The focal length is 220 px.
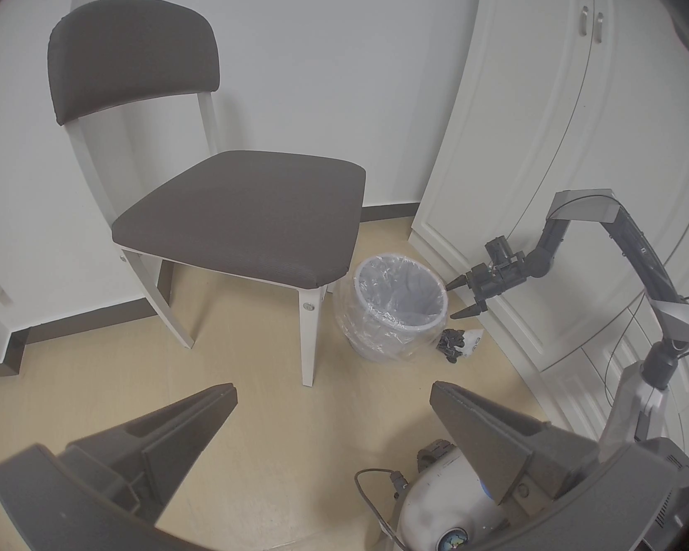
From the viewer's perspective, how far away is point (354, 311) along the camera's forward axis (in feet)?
1.505

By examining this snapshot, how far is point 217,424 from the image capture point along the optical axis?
0.227 feet

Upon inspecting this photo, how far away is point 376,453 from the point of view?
42.6 centimetres

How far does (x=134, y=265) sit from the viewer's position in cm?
28.5

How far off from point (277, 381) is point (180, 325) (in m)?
0.298

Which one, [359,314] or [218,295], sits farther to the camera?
[218,295]

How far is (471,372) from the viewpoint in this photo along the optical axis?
0.613 m

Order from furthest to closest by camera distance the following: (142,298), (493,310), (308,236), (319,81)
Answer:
(493,310)
(319,81)
(142,298)
(308,236)

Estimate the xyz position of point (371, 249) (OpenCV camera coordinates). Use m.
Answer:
(0.121, -0.120, 0.974)

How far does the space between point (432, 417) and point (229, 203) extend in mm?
681

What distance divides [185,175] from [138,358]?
1.812 ft

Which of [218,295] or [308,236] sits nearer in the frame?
[308,236]

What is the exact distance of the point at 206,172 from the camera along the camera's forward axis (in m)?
0.342

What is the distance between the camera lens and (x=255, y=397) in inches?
18.58

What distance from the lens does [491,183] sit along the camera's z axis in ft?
1.957

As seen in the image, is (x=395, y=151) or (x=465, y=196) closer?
(x=465, y=196)

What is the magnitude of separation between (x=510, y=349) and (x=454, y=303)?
28.3cm

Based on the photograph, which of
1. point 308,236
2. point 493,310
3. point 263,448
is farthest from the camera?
point 493,310

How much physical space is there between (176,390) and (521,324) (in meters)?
1.067

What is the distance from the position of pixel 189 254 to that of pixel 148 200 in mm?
177

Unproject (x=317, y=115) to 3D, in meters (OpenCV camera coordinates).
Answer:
(-0.089, -0.567, 0.652)

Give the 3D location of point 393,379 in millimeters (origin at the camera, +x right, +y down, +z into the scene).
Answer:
(143, 294, 569)

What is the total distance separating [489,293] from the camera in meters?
0.483
